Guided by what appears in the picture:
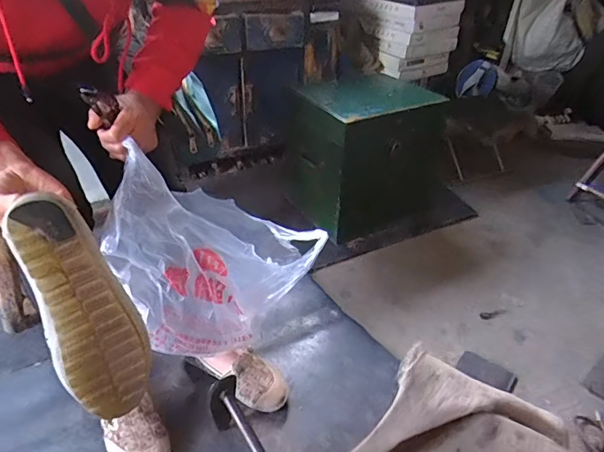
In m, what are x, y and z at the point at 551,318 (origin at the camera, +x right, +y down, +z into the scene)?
(0.565, 0.210, 1.008)

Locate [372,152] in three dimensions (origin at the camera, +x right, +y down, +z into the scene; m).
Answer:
(0.188, -0.194, 1.183)

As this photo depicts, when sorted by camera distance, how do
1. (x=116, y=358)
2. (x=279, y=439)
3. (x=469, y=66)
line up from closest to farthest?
(x=116, y=358)
(x=279, y=439)
(x=469, y=66)

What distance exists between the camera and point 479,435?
0.381 m

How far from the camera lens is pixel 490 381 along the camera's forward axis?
91.6 cm

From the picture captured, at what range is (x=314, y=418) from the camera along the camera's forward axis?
2.729 ft

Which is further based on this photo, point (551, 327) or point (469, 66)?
point (469, 66)

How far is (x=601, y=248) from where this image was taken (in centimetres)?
114.9

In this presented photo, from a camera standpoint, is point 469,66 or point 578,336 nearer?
point 578,336

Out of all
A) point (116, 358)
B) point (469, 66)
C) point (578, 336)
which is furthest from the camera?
point (469, 66)

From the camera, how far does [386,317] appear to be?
103.5cm

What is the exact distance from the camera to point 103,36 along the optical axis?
562 mm

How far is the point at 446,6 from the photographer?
1.286 meters

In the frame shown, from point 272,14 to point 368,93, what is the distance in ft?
1.209

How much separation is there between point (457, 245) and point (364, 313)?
37.0 centimetres

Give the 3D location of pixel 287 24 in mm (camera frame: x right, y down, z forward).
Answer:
(-44, -593, 1309)

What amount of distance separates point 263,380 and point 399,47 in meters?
1.103

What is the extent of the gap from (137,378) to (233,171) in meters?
1.189

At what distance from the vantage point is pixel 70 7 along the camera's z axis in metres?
0.569

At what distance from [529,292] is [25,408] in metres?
1.104

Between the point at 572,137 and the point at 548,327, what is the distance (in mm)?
874

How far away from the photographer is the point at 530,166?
148.0 centimetres

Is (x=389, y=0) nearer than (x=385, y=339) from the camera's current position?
No
